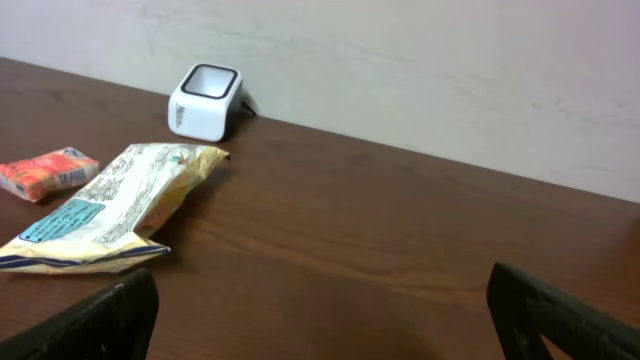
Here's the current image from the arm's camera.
How far to the side of the end effector does the small orange packet lie? Roughly is fine.
Answer:
left: 10 inches
lateral offset of the white barcode scanner from the gripper fingers? Roughly is fine.
Answer:
left: 7 inches
For the next grasp on the pale yellow snack bag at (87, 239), shift left or shift right?
Answer:
left
How far is it, along the gripper's heading, from the fingertips to the pale yellow snack bag? Roughly is fine.
Answer:
5 inches
